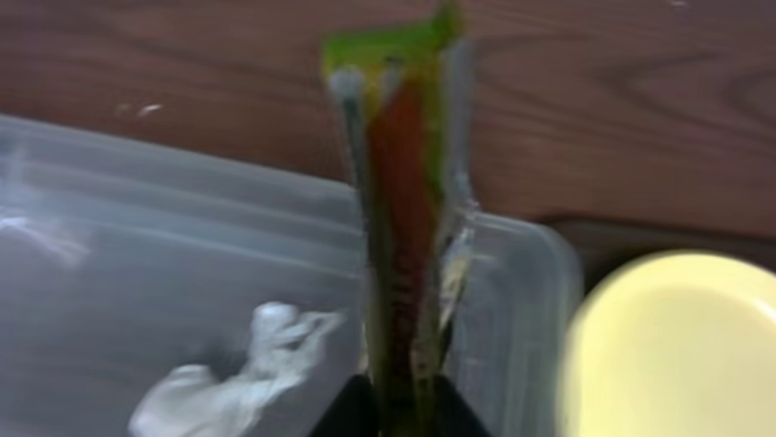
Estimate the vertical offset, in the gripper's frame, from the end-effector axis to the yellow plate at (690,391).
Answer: 11.3 centimeters down.
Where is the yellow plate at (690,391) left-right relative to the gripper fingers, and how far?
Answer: 17.0 centimeters right.
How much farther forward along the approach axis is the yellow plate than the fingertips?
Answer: Roughly 11.4 centimeters.
